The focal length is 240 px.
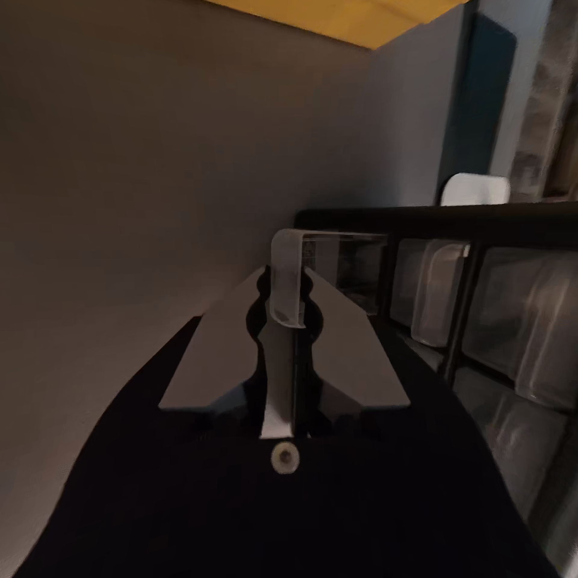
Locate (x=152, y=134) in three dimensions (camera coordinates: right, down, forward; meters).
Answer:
(-0.095, -0.108, 0.169)

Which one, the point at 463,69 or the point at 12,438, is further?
the point at 463,69

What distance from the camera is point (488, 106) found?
32.3cm

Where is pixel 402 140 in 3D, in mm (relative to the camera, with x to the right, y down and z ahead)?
(128, -167, 273)

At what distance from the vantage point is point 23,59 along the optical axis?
13.4 centimetres

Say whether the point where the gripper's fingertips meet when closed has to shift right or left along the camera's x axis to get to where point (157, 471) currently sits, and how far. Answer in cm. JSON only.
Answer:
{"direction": "left", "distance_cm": 2.5}

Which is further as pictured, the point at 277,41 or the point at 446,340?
the point at 277,41

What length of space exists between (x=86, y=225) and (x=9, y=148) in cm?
5.1

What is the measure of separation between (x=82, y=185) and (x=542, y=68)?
263.6 cm

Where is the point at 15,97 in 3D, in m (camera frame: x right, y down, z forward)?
(-0.154, -0.108, 0.136)

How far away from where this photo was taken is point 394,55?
0.239m

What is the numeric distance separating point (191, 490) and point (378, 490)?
0.035 m

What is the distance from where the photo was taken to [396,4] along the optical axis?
166mm

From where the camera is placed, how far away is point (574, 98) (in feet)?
6.039

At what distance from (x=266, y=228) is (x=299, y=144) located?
0.265 feet

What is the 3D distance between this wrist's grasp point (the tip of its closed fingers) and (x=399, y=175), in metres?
0.219

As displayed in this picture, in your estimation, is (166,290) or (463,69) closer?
(166,290)

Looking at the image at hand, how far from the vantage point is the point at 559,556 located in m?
0.089

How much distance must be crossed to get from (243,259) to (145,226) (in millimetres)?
81

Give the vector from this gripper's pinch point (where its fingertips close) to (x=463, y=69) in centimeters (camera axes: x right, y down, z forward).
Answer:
(20.8, -24.7, 13.3)

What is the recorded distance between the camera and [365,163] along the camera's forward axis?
258 millimetres

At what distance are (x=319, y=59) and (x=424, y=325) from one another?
0.234 metres

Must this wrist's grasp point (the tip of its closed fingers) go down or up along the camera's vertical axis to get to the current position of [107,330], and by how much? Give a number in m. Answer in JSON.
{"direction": "down", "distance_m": 0.045}

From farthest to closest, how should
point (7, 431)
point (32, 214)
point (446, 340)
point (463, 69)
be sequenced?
point (463, 69)
point (7, 431)
point (32, 214)
point (446, 340)

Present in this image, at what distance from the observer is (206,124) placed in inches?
7.18

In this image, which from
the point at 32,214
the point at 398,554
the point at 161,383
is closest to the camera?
the point at 398,554

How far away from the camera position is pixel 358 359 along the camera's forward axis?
7.7cm
